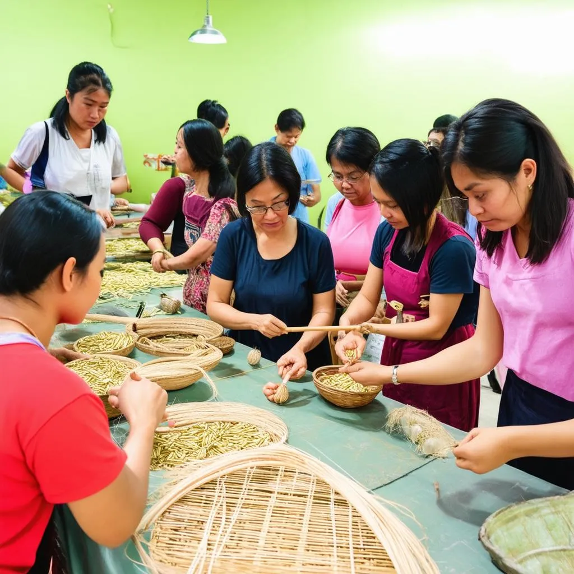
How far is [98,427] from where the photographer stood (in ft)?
3.32

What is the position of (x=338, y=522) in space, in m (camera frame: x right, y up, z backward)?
(0.12, -0.56, -1.26)

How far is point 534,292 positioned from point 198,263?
205cm

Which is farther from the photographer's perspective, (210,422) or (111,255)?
(111,255)

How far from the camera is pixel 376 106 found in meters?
6.73

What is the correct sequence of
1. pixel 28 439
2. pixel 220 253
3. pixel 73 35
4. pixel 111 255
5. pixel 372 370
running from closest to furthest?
1. pixel 28 439
2. pixel 372 370
3. pixel 220 253
4. pixel 111 255
5. pixel 73 35

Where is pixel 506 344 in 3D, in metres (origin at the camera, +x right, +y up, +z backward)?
(0.66, -0.17, -1.59)

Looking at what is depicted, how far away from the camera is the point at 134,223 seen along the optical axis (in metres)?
5.42

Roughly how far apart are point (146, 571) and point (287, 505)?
361mm

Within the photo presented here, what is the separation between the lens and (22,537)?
110 cm

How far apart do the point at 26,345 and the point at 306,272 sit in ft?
5.17

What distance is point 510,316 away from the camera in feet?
5.07

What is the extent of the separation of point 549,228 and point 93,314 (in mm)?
2147

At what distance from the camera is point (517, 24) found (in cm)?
530

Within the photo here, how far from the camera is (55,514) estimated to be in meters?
1.43

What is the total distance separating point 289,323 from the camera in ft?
8.37

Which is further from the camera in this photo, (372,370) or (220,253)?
(220,253)

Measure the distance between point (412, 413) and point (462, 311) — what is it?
2.30 ft

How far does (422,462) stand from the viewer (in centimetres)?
153

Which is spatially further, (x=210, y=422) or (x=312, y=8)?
(x=312, y=8)

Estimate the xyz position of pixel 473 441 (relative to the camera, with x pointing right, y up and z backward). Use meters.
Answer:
(0.46, -0.38, -1.31)

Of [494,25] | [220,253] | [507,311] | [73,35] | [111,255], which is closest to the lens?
[507,311]

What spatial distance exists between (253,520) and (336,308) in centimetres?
177
